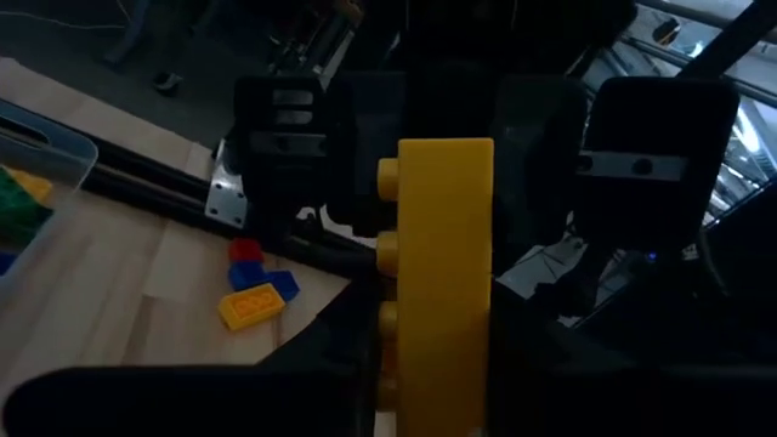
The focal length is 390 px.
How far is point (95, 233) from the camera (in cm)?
38.7
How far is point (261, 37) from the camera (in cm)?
316.3
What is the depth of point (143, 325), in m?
0.352
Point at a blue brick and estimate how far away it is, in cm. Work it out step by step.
Position in the image: (282, 278)
Edges: (276, 270), (292, 299)
Span in pixels = sqrt((292 - 276)^2 + (299 - 270)^2) = 33 px
Actual span: about 3.9 cm
Depth = focal length * actual span / span in pixels = 390 * 3.9 / 33 = 46.1 cm
